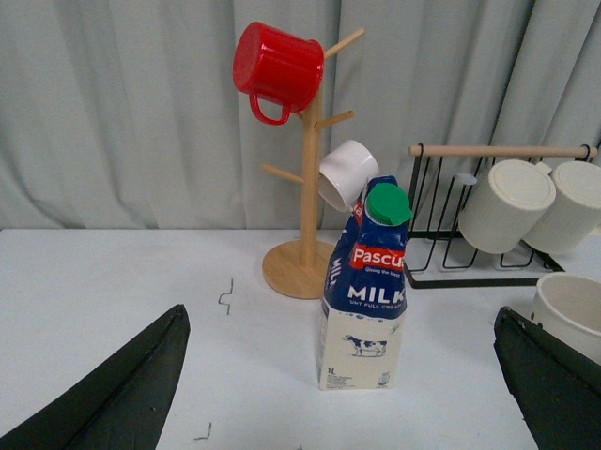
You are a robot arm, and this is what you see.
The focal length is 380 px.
Input: Camera view: the milk at (367, 291) left or right of the gripper?
Output: Right.
Input: Distance the end effector must still advance to draw level with the milk at (367, 291)?
Output: Roughly 0.148 m.
